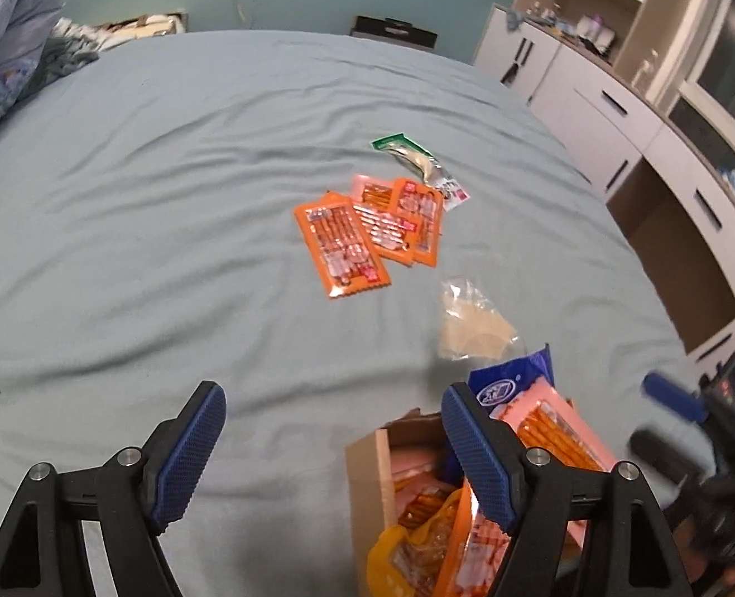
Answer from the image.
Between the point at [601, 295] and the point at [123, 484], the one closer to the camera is the point at [123, 484].
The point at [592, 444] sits 17.8 centimetres from the camera.
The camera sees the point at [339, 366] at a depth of 27.0 centimetres.
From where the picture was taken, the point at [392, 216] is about 37.5 centimetres away.
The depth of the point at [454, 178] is 46.1 centimetres.
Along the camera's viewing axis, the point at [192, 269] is 27.9 centimetres out.
